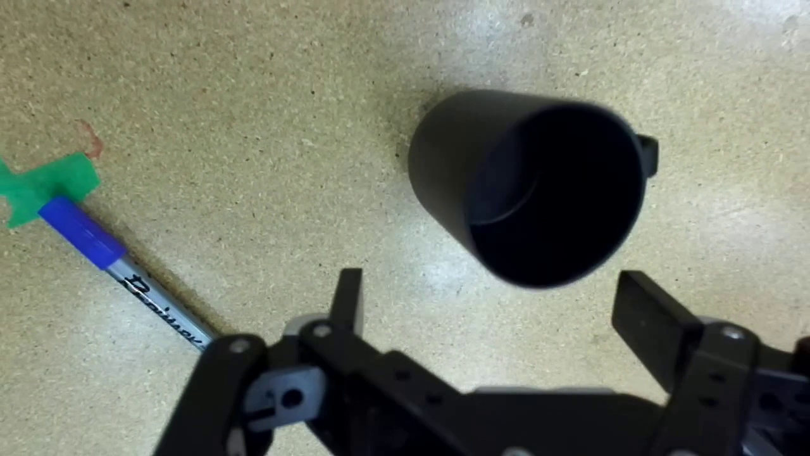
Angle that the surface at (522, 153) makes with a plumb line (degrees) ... 83
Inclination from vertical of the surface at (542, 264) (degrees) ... 5
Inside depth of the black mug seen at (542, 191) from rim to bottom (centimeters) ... 8.6
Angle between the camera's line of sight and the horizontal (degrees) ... 65
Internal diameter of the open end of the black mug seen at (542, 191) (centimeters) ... 7.9
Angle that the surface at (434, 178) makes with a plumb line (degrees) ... 4
